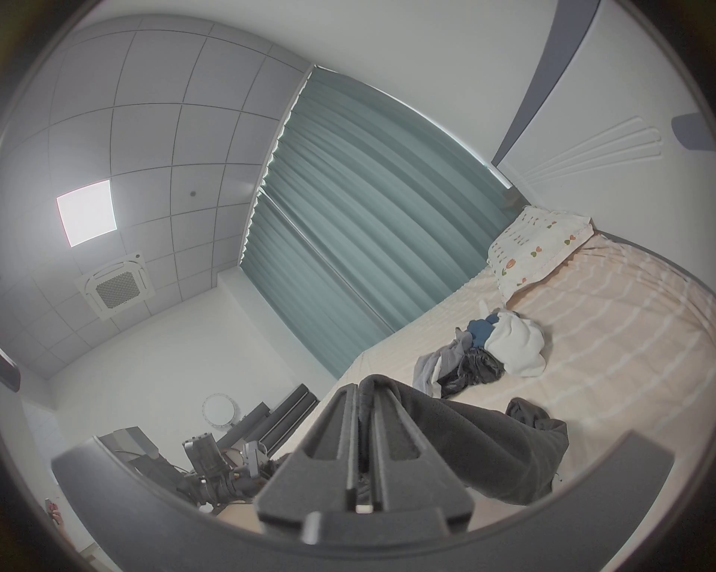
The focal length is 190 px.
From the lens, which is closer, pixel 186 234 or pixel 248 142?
pixel 248 142

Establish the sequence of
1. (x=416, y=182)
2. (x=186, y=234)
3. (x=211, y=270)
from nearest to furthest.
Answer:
(x=416, y=182) → (x=186, y=234) → (x=211, y=270)

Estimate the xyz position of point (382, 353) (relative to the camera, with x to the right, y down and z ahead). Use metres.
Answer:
(0.202, 0.533, 1.473)

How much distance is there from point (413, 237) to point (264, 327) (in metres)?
2.660

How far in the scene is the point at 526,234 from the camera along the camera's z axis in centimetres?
66.3

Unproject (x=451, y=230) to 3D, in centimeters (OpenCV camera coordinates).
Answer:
(77.9, -46.5, 146.7)

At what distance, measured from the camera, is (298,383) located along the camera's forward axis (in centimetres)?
287.6

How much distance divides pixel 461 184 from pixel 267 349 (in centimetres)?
339.9

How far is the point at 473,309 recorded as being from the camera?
0.841 meters

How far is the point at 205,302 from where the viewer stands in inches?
116.09

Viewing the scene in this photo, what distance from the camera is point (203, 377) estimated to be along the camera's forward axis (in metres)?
2.281

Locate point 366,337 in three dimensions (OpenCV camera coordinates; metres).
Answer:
(0.125, 0.650, 2.395)

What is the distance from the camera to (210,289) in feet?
10.241

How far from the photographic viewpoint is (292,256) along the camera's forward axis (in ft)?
8.196

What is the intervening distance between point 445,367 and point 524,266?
0.466m

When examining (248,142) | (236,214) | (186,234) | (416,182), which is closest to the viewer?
(416,182)

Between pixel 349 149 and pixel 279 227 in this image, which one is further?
pixel 279 227

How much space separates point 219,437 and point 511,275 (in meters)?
3.565

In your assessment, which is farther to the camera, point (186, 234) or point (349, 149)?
point (186, 234)

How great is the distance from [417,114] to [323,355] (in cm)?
329.0

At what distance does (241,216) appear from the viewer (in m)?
2.523

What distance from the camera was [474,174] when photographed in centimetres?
121.3

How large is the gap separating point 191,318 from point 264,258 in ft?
5.579
